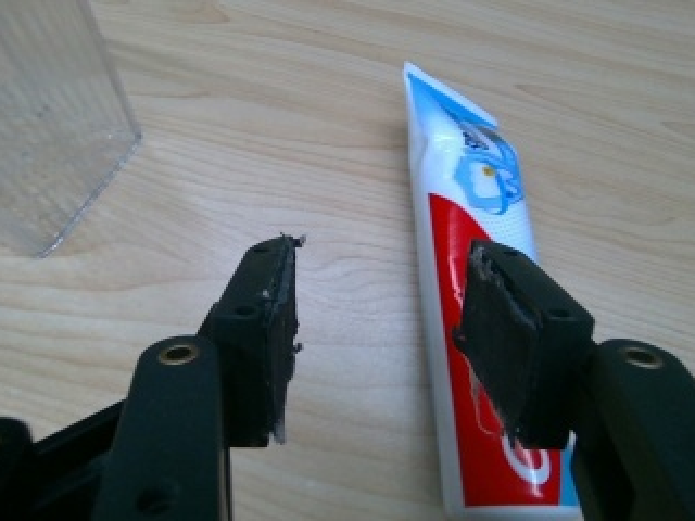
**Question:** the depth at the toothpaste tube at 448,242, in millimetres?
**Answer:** 168 millimetres

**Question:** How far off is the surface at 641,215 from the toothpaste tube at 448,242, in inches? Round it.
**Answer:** 4 inches

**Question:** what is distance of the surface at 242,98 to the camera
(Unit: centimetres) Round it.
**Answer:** 25 centimetres

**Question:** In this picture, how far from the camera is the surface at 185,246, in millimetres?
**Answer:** 204 millimetres

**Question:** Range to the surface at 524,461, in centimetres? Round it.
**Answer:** 13 centimetres

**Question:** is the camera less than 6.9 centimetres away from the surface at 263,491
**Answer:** no

